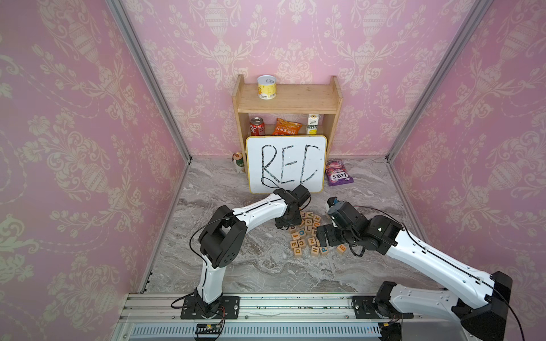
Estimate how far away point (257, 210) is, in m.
0.569
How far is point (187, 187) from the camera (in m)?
1.095
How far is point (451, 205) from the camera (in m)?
0.841
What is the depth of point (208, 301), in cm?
62.4
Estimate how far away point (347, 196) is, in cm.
106.0
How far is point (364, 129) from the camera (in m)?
1.108
